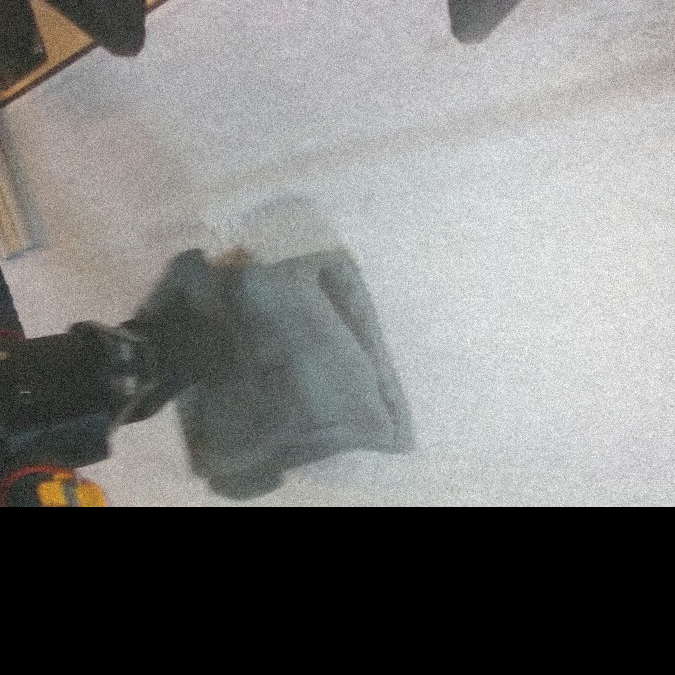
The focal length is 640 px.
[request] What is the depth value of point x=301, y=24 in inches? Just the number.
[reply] 16.3
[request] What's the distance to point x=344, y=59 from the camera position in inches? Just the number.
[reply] 15.8
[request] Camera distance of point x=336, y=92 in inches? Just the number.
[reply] 16.1
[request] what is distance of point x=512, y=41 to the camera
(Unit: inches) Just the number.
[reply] 13.7
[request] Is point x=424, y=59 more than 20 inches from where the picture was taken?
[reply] no
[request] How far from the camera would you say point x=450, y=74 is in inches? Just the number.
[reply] 14.5
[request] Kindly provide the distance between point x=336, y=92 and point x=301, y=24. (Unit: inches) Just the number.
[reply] 2.0
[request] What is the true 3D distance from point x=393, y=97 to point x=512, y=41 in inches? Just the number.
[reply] 2.9
